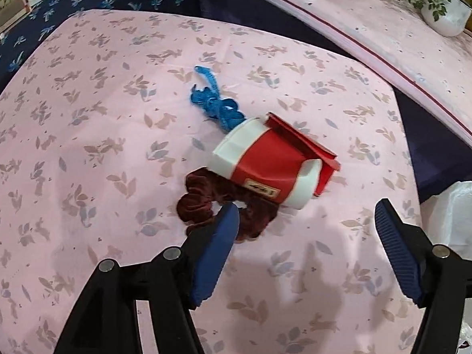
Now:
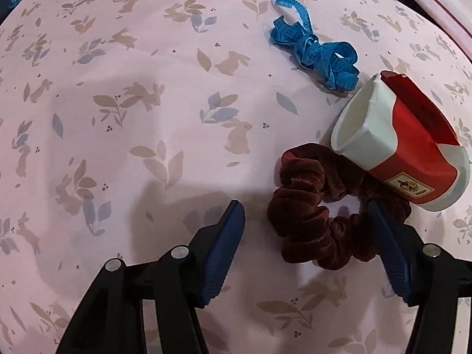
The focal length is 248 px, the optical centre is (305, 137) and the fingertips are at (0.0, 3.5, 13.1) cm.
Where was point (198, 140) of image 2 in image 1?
[144, 170]
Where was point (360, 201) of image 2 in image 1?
[243, 202]
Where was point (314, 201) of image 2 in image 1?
[200, 200]
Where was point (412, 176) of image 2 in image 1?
[256, 181]
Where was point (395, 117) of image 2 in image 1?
[255, 144]
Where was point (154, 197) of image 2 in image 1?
[119, 203]
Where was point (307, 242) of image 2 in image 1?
[196, 223]
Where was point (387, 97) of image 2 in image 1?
[252, 132]
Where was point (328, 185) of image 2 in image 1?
[213, 191]
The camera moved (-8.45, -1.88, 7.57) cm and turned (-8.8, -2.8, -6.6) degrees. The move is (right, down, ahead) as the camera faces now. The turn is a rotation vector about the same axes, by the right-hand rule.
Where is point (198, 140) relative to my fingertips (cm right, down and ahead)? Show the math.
In image 1: (144, 170)
Lens distortion: too large to triangulate
Estimated depth ≈ 13.5 cm
Right of the camera ≈ -6.2 cm
Down from the camera ≈ 0.2 cm
Offset = (right, down, depth) - fingertips = (-6.2, 0.2, 13.5) - (0.0, 3.5, 13.1) = (-6.2, -3.3, 0.4) cm
Between the fingers? no
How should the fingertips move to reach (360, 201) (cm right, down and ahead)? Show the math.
In image 1: (243, 202)
Lens distortion: small
Corrected for the turn = (243, 202) rotated by (8.8, 2.8, 6.6) degrees = (252, 156)
Shift in x = 252 - 360 = -108 px
Pixels from centre = 252 - 305 = -53 px
Depth = (focal length × move right - pixels from centre × move ahead) / shift = (248 × (-8.45) - (-53) × 7.57) / (-108) = (-2095.6 - (-401.21)) / (-108) = -1694.39 / (-108) = 15.7 cm
Right of the camera ≈ 3.6 cm
Down from the camera ≈ 4.2 cm
Offset = (right, down, depth) - fingertips = (3.6, 4.2, 15.7) - (0.0, 3.5, 13.1) = (3.6, 0.7, 2.6) cm
Between the fingers? no
